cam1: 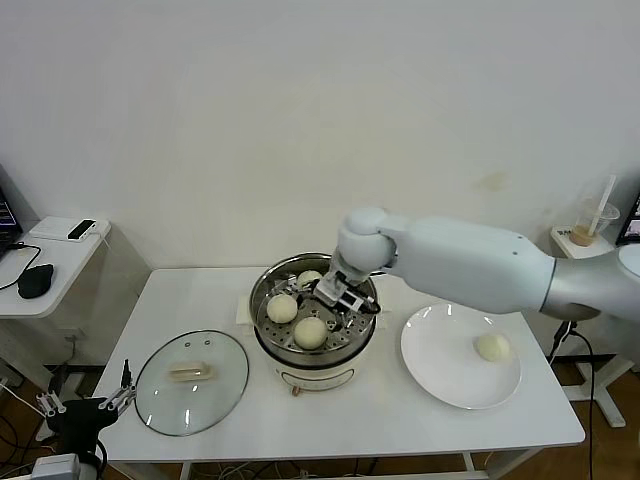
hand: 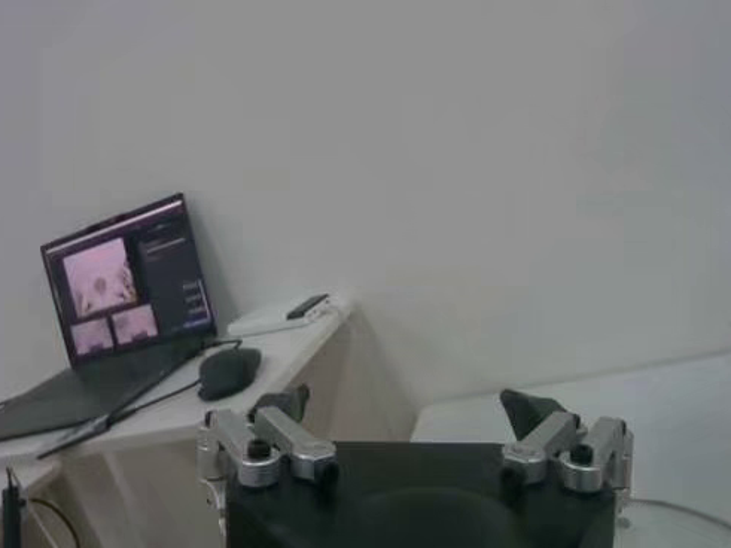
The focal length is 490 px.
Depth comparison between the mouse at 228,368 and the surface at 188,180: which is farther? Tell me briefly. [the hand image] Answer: The surface at 188,180, I'd say.
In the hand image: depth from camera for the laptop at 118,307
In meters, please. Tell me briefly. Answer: About 0.927m from the camera.
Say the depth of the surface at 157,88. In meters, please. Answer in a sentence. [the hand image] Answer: It's roughly 0.831m from the lens.
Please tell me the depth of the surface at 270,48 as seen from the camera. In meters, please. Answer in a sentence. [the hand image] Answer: Its depth is about 0.753m.
